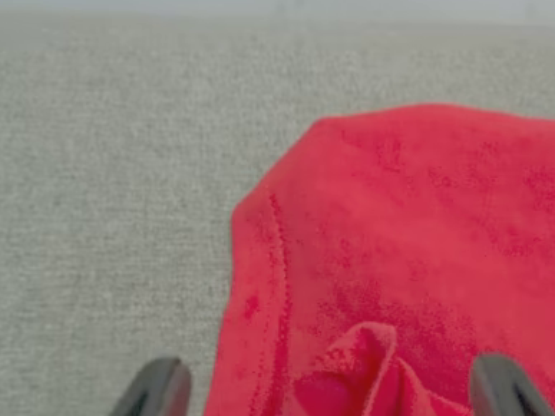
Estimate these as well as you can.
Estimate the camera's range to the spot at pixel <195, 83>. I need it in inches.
About 10.8 inches.
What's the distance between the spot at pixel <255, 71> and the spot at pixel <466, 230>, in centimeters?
The distance is about 13.6 centimeters.
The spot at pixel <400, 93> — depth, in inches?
10.7 inches or so.
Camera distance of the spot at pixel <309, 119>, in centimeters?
Maybe 25.8 centimeters.
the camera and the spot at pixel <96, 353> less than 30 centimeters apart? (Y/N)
Y
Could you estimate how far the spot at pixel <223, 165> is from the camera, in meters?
I'd estimate 0.239 meters.
